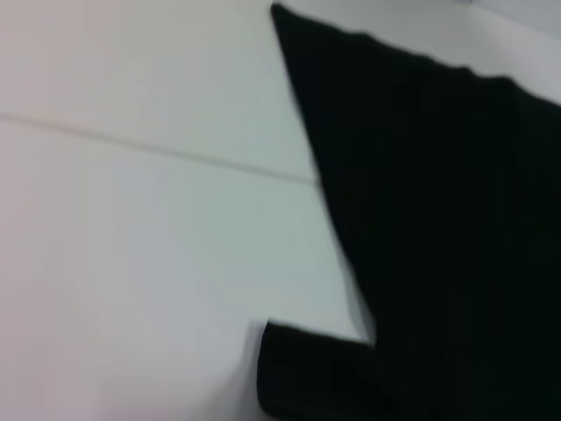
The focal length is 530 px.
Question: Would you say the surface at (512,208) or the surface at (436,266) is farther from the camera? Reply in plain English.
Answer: Between the surface at (512,208) and the surface at (436,266), the more distant from the lens is the surface at (512,208).

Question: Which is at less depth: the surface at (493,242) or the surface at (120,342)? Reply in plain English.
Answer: Out of the surface at (493,242) and the surface at (120,342), closest to the camera is the surface at (120,342).

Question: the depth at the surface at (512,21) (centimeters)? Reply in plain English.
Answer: The distance between the lens and the surface at (512,21) is 97.0 cm.

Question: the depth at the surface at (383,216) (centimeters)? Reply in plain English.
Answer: The range from the camera to the surface at (383,216) is 41.2 cm.

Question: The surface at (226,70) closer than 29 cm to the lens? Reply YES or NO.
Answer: NO

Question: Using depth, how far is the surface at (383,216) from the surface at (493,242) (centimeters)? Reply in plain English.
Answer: The surface at (383,216) and the surface at (493,242) are 10.6 cm apart.

